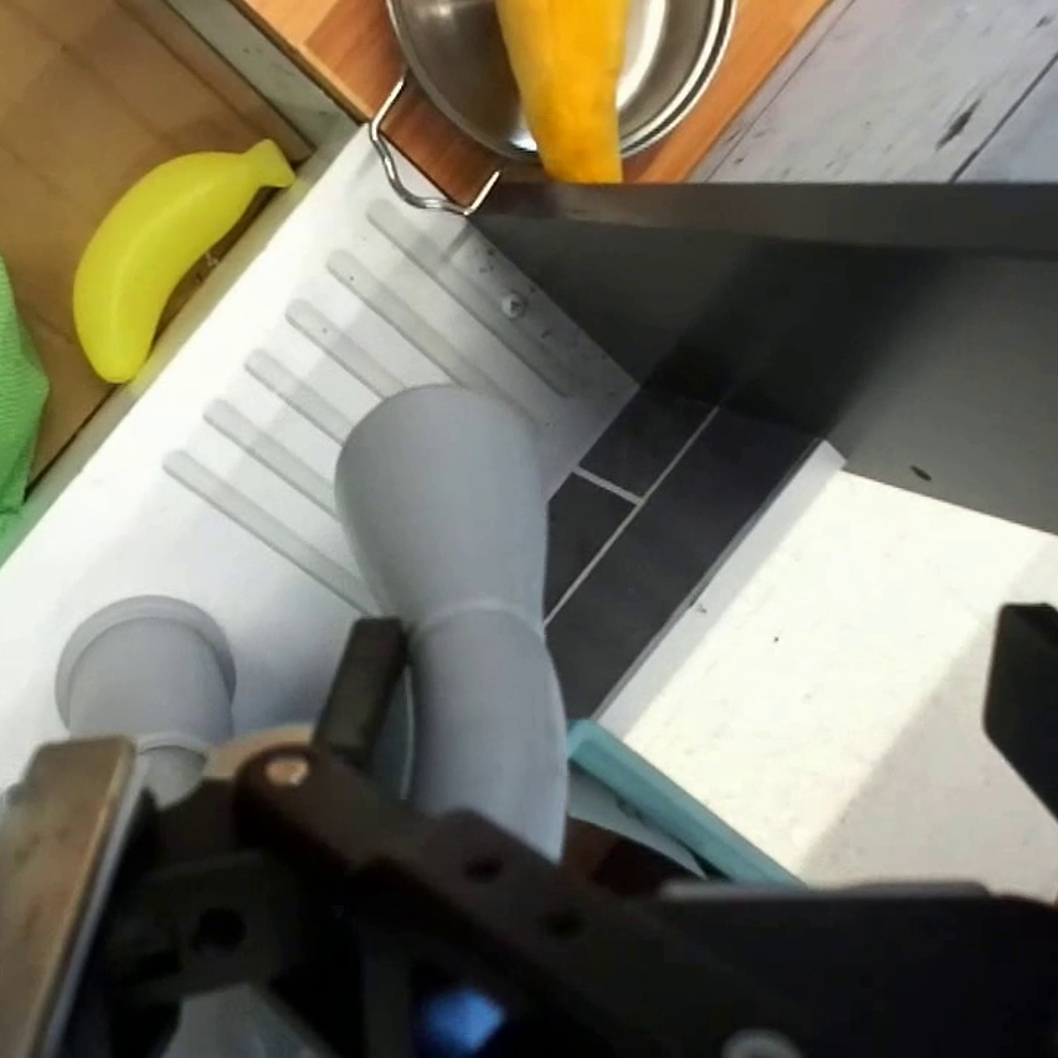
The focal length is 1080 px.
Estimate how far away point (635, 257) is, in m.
0.238
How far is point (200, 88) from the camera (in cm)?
37.2
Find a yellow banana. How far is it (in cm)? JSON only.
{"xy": [184, 203], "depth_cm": 36.4}
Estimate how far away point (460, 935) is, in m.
0.084
